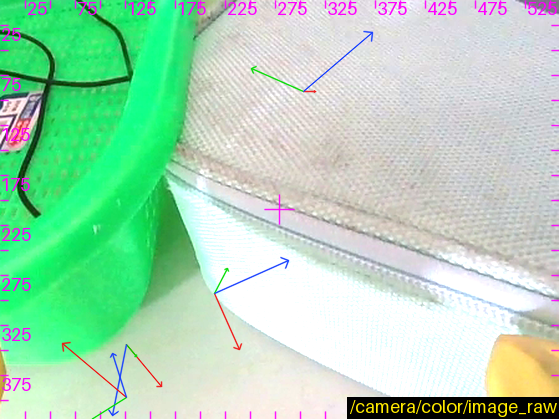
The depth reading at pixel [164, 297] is 7.9 inches.
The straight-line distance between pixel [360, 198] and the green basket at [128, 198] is 2.0 inches.
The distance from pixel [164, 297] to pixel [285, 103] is 4.1 inches.
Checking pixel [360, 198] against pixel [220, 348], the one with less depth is pixel [360, 198].
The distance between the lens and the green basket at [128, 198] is 4.3 inches.
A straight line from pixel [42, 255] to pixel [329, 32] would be 4.4 inches long.
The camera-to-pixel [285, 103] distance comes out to 5.3 inches.
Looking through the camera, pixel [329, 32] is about 6.3 inches away.
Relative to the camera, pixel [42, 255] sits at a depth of 3.8 inches.
